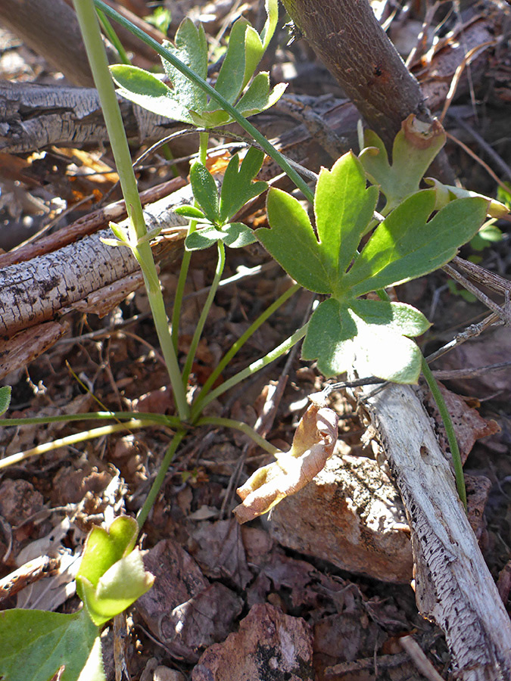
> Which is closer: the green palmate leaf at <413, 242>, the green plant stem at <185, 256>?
the green palmate leaf
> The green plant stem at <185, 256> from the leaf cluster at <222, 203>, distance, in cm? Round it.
3 centimetres
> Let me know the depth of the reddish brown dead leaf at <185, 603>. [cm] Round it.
15 centimetres
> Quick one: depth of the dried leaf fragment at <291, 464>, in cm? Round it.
14 centimetres
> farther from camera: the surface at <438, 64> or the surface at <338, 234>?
the surface at <438, 64>
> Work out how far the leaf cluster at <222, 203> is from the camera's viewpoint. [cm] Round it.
14 centimetres
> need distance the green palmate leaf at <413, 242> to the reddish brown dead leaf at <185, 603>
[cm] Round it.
11 centimetres
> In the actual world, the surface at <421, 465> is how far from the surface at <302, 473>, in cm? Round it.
3 centimetres
